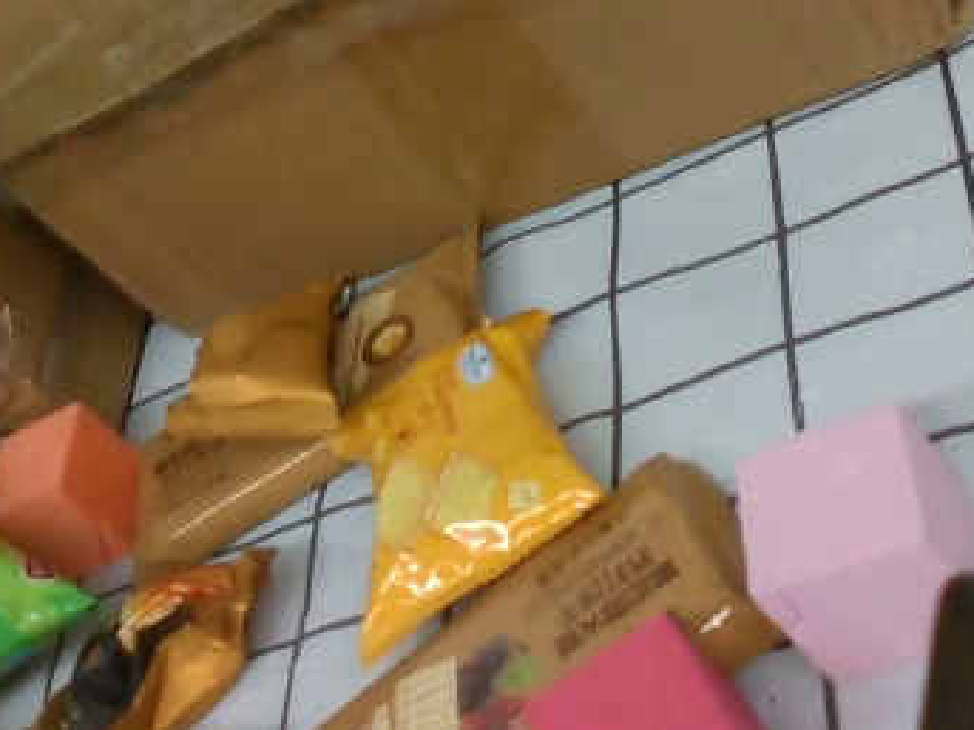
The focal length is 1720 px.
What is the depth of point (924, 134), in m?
0.440
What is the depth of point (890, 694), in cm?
34.7
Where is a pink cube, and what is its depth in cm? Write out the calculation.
Position in the image: (856, 541)
Endpoints: (855, 416), (908, 663)
Size in pixels = √((908 - 855)² + (663 - 416)²) = 253 px
True size ≈ 5.0 cm
Depth = focal length · true size / size in pixels = 1720 · 5.0 / 253 = 34.0 cm
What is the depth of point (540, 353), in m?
0.473
